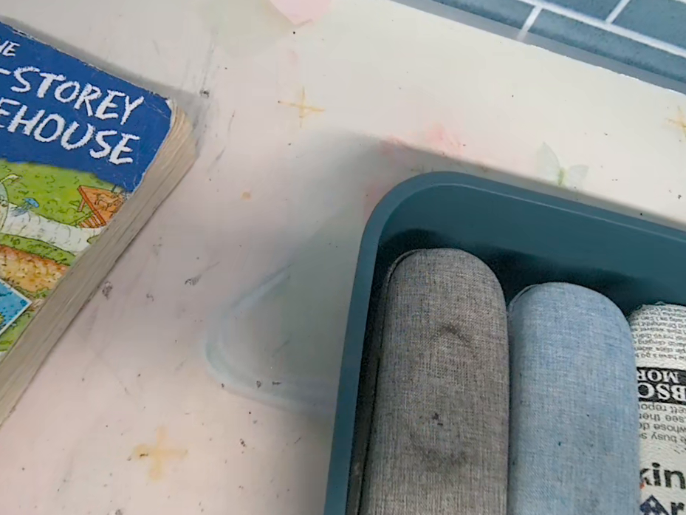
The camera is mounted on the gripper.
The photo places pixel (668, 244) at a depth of 0.266 metres.
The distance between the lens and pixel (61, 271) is 0.232 metres.
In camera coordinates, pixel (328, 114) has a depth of 0.342 metres.
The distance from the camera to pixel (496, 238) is 0.278 metres.
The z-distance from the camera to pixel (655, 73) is 0.457 metres.
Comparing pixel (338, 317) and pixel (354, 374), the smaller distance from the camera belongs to pixel (354, 374).
